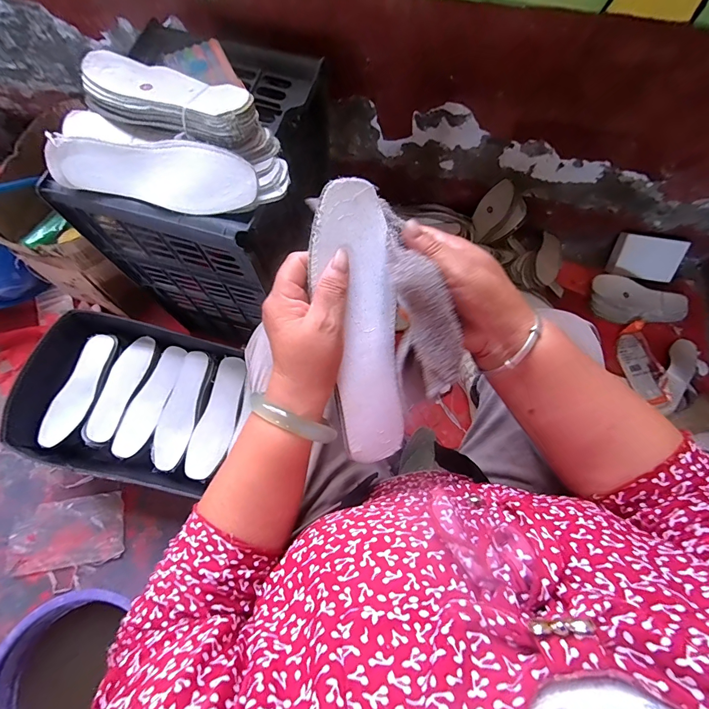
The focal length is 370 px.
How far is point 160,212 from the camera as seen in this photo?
445 millimetres

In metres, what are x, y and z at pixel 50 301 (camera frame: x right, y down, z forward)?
(-0.770, -0.134, 0.930)

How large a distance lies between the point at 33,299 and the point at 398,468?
98.9 centimetres

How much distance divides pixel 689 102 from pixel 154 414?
1.128 m

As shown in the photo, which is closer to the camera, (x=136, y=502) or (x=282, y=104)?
(x=282, y=104)

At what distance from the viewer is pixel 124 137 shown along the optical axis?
460mm

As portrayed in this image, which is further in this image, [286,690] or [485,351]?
[485,351]

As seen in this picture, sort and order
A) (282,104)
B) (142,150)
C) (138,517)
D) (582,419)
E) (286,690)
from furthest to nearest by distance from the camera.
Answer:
(138,517) > (282,104) > (142,150) > (582,419) > (286,690)

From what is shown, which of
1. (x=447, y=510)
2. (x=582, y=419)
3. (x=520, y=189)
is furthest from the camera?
(x=520, y=189)

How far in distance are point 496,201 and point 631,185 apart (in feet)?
0.930

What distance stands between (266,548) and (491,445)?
0.289 metres

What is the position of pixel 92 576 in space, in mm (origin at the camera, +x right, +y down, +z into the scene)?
(-529, 450, 742)

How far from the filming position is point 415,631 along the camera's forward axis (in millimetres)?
186

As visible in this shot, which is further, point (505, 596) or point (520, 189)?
point (520, 189)

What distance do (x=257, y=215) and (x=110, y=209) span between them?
188mm

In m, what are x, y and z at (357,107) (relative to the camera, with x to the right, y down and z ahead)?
(0.007, -0.501, 0.744)

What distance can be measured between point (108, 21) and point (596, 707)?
1059mm

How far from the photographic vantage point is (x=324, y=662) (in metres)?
0.174

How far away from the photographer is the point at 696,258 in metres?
0.977

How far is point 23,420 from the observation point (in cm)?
67.6

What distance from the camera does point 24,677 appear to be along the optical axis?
631 mm

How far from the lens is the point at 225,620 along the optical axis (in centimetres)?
23.5

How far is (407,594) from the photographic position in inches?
8.13
